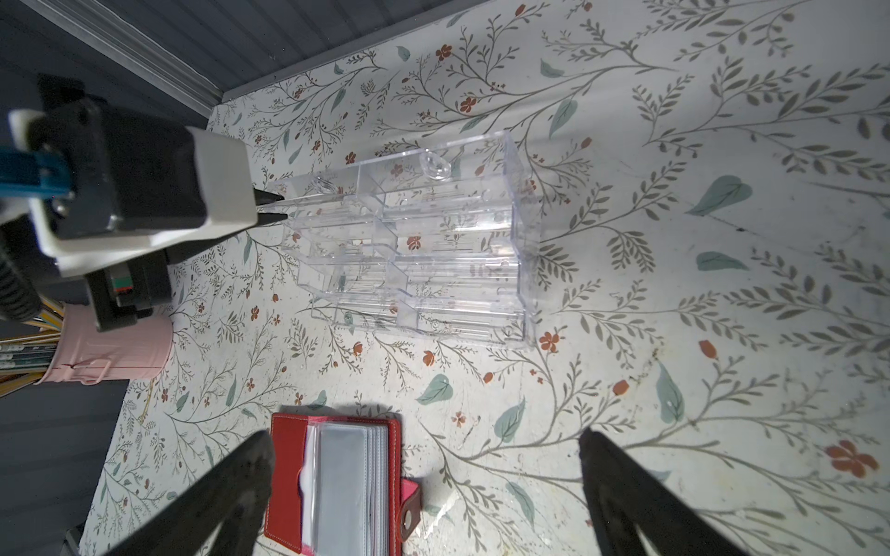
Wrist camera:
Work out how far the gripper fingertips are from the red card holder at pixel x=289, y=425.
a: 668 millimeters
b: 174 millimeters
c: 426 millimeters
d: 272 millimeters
d

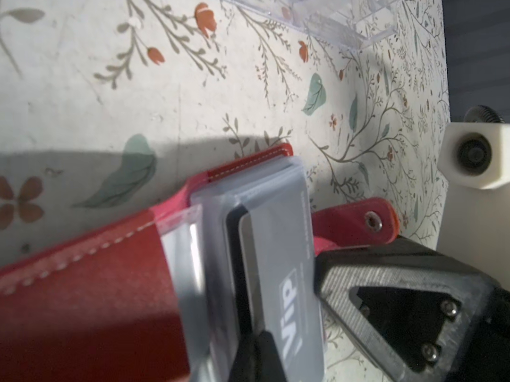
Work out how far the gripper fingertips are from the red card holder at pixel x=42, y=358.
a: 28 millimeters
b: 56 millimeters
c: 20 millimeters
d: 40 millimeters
b

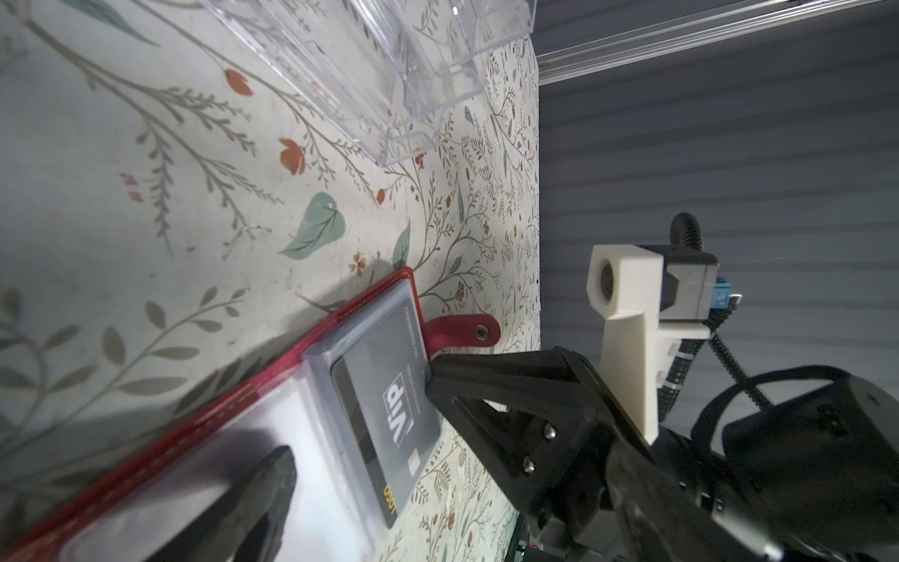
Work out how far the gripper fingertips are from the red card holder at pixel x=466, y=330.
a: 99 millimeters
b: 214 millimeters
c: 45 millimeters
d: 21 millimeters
a

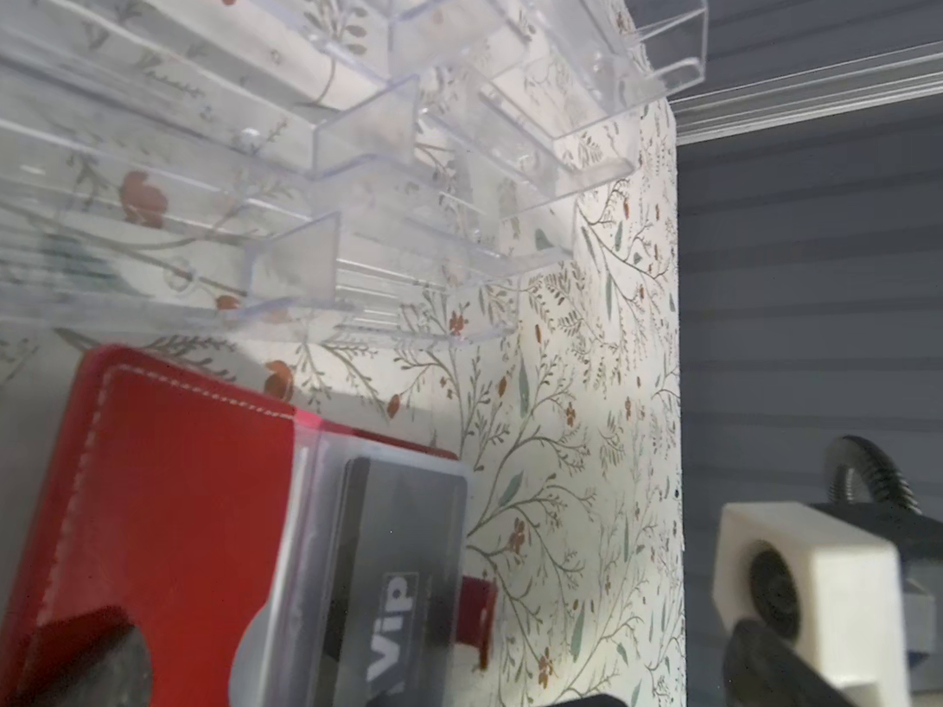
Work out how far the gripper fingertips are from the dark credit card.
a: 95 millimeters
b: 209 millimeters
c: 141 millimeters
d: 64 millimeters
d

